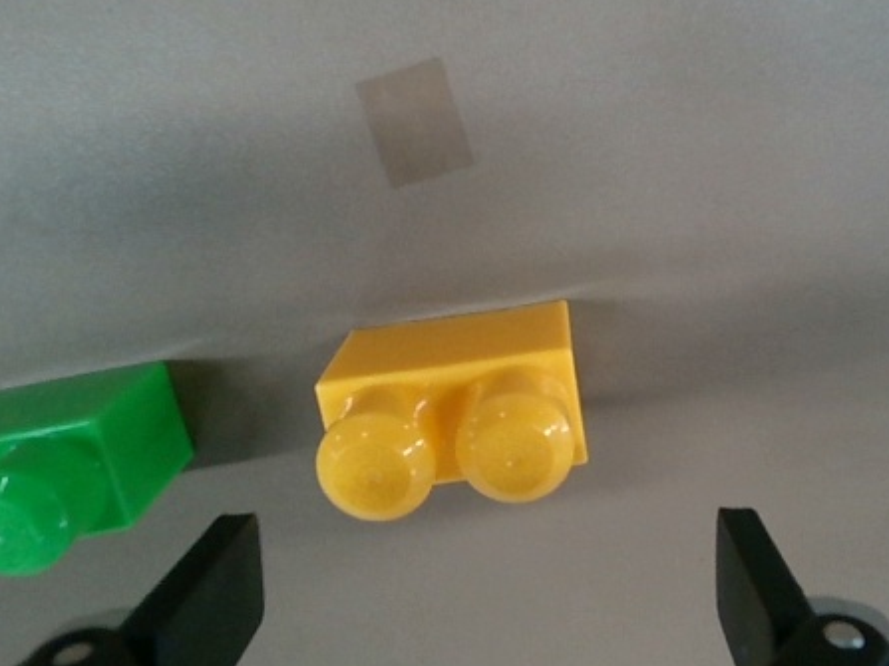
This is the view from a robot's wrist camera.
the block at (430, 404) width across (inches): 2.3
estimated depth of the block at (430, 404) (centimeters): 18.4
